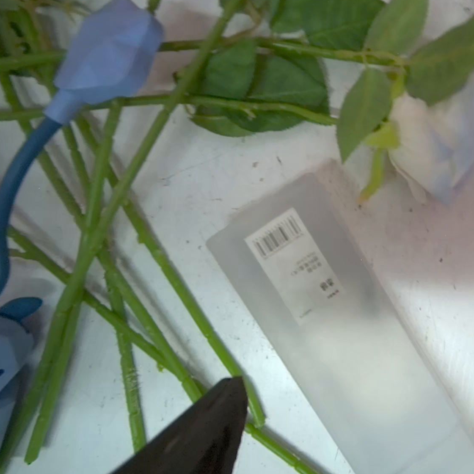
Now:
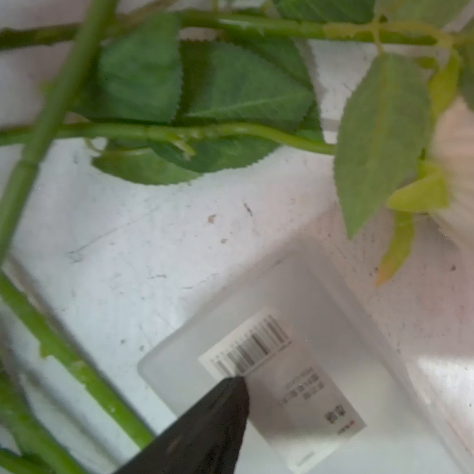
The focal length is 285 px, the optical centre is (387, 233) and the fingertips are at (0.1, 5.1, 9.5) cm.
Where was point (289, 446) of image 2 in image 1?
[296, 303]
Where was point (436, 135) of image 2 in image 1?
[392, 109]
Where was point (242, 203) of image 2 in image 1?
[275, 156]
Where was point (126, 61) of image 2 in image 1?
[223, 62]
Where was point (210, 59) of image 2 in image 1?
[268, 65]
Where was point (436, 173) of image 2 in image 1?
[390, 127]
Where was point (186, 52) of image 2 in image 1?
[257, 59]
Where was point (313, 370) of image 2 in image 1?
[315, 254]
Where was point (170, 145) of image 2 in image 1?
[239, 112]
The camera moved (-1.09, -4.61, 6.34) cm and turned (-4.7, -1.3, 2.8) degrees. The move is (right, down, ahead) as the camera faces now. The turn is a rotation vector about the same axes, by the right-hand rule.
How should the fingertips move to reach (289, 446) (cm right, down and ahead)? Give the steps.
Same point in image 1: (296, 303)
Lens distortion: small
With the camera's turn undone = (296, 303) rotated by (4.7, 1.3, -2.8) degrees = (307, 282)
Parallax in y = 282 - 446 = -164 px
Pixels from centre = 282 - 233 = 49 px
Depth = (focal length × move down - pixels from centre × move ahead) / parallax = (285 × (-4.61) - 49 × 6.34) / (-164) = (-1313.85 - 310.66) / (-164) = -1624.51 / (-164) = 9.9 cm
Right of the camera ≈ -3.4 cm
Down from the camera ≈ 6.9 cm
Offset = (right, down, depth) - fingertips = (-3.4, 6.9, 9.9) - (0.1, 5.1, 9.5) = (-3.5, 1.8, 0.4) cm
Between the fingers? no
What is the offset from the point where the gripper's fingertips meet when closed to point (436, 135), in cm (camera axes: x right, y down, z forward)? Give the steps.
Same point in image 1: (392, 109)
Lens distortion: small, but non-square pixels can throw off triangulation
Depth by eye ≈ 7.7 cm
Right of the camera = (x - centre x) × depth / focal length = (436 - 387) × 7.7 / 285 = 1.3 cm
Down from the camera = (y - centre y) × depth / focal length = (135 - 233) × 7.7 / 285 = -2.6 cm
Offset = (right, down, depth) - fingertips = (1.3, -2.6, 7.7) - (0.1, 5.1, 9.5) = (1.2, -7.7, -1.8) cm
Between the fingers? no
